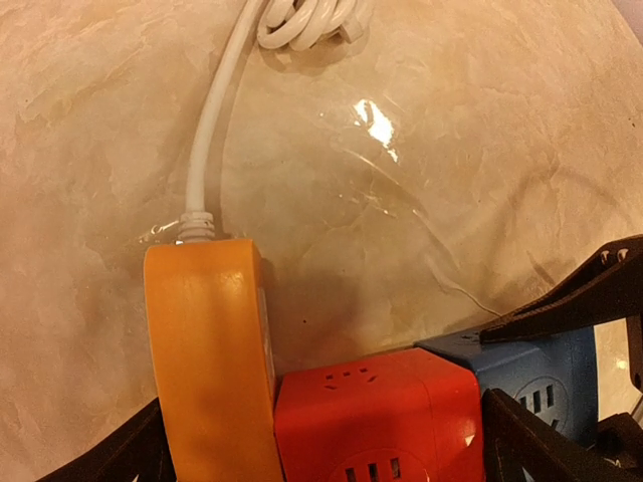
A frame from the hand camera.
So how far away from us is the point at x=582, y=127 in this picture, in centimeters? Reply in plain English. Relative to the camera, the point at x=582, y=127 sits at a depth of 21.1 centimeters.
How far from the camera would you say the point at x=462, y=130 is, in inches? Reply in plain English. The point at x=462, y=130 has a depth from the camera of 7.1 inches.
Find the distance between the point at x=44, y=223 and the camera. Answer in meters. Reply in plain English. The point at x=44, y=223 sits 0.127 meters from the camera.
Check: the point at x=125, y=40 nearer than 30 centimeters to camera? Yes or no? Yes
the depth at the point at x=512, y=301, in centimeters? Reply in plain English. Relative to the camera, the point at x=512, y=301 sits at a depth of 17.3 centimeters.
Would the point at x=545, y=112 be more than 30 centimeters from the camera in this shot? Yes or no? No
